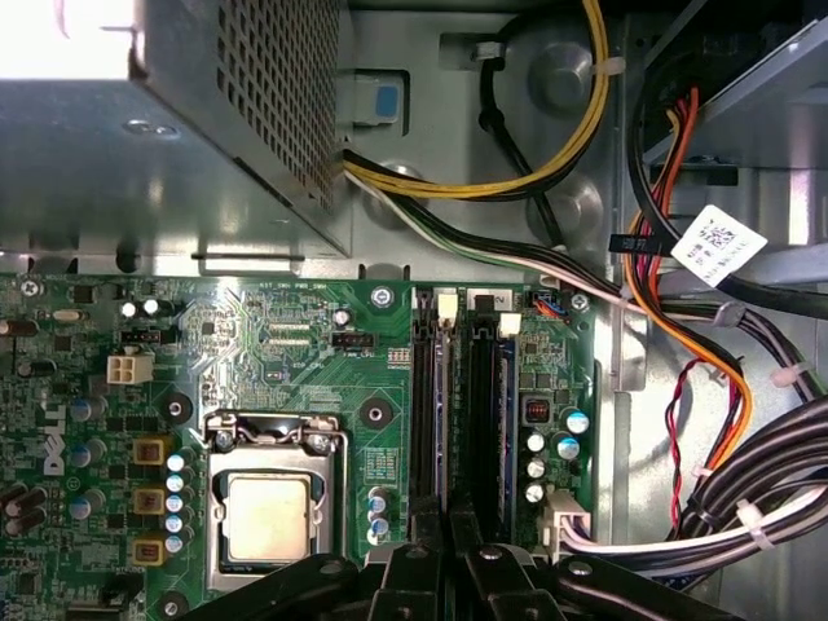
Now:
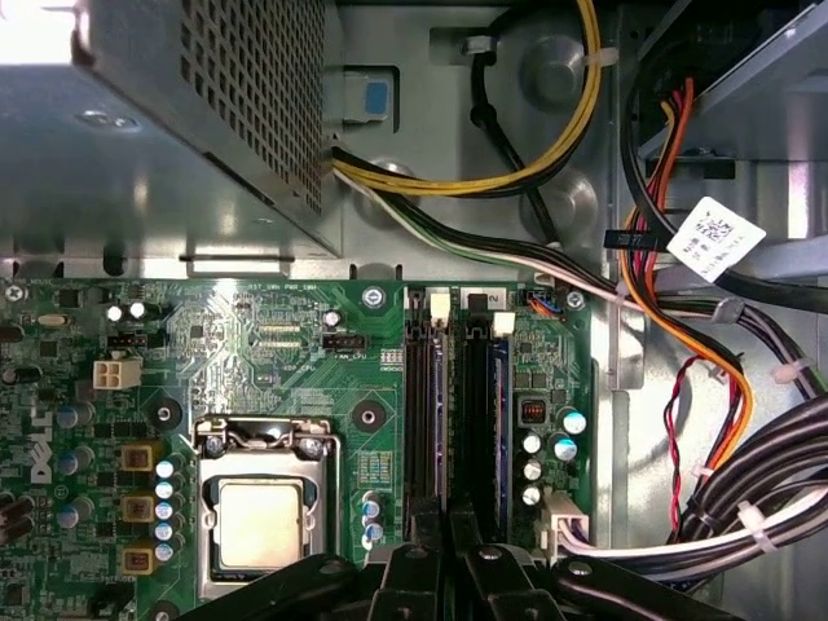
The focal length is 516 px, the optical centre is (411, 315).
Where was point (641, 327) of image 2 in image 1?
[643, 330]
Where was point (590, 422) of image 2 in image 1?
[593, 422]
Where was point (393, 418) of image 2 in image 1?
[400, 416]
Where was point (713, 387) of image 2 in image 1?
[713, 389]
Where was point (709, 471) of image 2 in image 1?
[708, 471]
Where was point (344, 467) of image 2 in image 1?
[351, 463]
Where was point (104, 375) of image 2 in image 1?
[117, 370]
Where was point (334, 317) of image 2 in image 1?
[344, 316]
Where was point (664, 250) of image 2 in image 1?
[668, 255]
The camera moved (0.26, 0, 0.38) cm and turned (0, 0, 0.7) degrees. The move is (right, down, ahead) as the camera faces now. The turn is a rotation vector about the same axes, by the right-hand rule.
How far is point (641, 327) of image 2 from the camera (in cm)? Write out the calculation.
In image 1: (643, 330)
Lens distortion: small
Corrected for the turn = (643, 330) rotated by (0, 0, -0.7) degrees = (643, 327)
Disparity in x = 643 − 641 = 2 px, too small to triangulate
Estimated depth ≈ 18.8 cm
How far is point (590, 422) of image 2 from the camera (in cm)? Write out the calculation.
In image 1: (593, 422)
Lens distortion: small
Corrected for the turn = (593, 422) rotated by (0, 0, -0.7) degrees = (594, 420)
Disparity in x = 594 − 590 = 4 px, too small to triangulate
Estimated depth ≈ 18.4 cm
